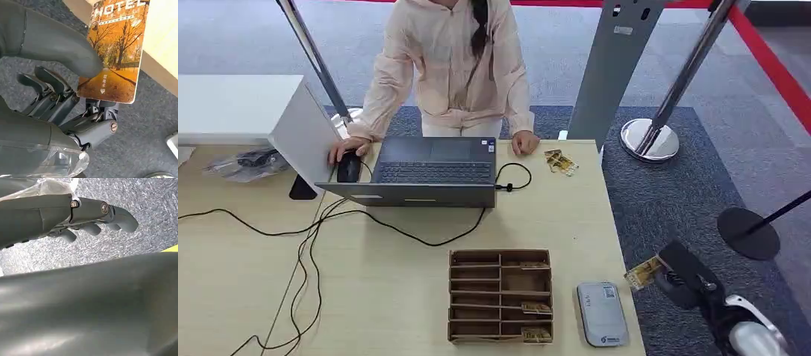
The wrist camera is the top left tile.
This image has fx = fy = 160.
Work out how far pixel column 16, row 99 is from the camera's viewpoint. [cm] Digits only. 104
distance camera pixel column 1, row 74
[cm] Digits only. 98
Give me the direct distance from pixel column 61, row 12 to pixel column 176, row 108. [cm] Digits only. 95
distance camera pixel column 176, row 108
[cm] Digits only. 104
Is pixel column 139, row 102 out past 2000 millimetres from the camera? No.
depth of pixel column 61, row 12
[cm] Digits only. 91
